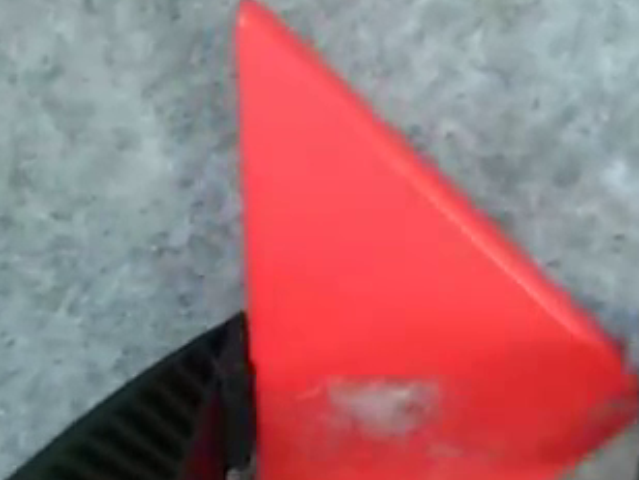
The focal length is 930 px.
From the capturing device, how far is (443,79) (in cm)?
9.7

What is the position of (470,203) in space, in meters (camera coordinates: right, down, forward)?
(0.017, -0.004, 0.103)

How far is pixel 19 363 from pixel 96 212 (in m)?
0.023

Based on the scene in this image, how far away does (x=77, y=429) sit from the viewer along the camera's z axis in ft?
0.329

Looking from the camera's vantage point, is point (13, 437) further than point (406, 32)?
Yes

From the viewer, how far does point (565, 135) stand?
10.0cm

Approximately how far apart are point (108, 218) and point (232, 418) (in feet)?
0.093

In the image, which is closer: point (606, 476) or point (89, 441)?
point (89, 441)

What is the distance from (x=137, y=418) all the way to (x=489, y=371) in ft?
0.132

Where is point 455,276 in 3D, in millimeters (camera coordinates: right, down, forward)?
(15, 4, 103)

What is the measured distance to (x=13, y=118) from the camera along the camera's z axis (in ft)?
0.320

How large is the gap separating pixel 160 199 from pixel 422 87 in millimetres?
31

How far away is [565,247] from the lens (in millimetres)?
106

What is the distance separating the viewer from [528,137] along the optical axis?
100 millimetres

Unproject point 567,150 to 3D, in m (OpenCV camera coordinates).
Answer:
(0.027, -0.010, 0.101)

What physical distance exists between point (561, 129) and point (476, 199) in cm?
1.2

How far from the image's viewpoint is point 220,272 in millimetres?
106

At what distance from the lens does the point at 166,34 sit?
0.307 ft

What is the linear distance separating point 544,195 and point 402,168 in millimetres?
17

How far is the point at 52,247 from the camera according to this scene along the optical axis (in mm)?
104
